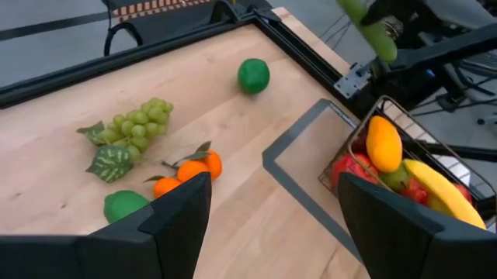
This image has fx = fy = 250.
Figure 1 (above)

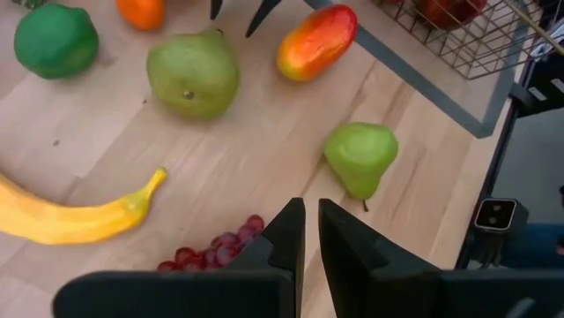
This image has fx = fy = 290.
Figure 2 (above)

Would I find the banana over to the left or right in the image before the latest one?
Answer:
Right.
